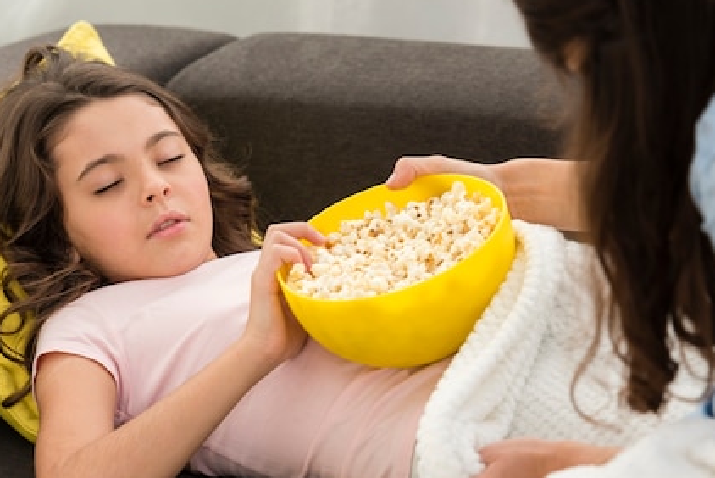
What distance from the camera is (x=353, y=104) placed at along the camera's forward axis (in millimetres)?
2243

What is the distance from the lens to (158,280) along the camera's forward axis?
1.93 m

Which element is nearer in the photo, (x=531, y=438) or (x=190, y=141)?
(x=531, y=438)

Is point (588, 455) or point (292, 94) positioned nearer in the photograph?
point (588, 455)

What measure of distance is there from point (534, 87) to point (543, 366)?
606mm

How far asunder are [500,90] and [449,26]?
0.62 m

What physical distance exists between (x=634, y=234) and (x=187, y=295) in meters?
0.77

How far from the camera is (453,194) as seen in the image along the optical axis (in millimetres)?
1826

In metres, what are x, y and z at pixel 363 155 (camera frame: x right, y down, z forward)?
(0.01, -0.12, 2.24)

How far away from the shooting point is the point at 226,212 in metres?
2.13

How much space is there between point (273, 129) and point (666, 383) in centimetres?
108

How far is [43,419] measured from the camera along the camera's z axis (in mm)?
1747

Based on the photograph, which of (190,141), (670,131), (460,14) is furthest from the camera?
(460,14)

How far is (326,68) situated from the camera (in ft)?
7.63

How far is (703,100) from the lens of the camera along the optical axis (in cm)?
123

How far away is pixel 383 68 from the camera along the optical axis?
230cm

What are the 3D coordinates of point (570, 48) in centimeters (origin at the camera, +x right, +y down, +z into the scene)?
(17, -16, 126)

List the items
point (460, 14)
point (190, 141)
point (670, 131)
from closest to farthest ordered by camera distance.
point (670, 131) < point (190, 141) < point (460, 14)

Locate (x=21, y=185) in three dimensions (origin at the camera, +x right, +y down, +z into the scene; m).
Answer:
(-0.42, -0.07, 1.94)

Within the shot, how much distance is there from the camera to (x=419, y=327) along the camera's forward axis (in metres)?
1.65

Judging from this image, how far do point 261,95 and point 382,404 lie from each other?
28.8 inches

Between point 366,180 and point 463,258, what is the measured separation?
2.00 feet

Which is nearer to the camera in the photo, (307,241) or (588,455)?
(588,455)
